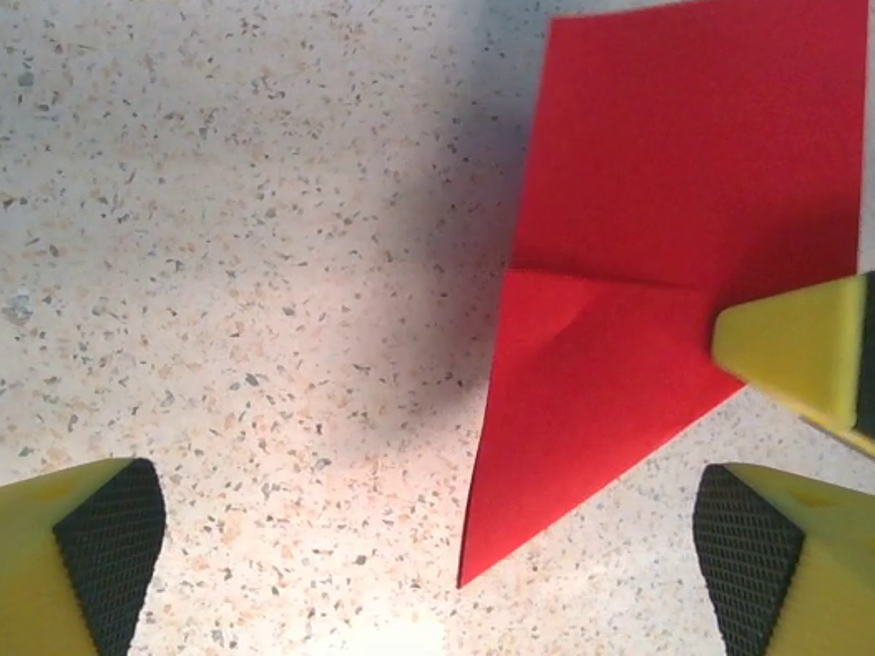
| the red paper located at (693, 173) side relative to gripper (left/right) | Right |
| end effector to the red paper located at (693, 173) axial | 11.6 centimeters |
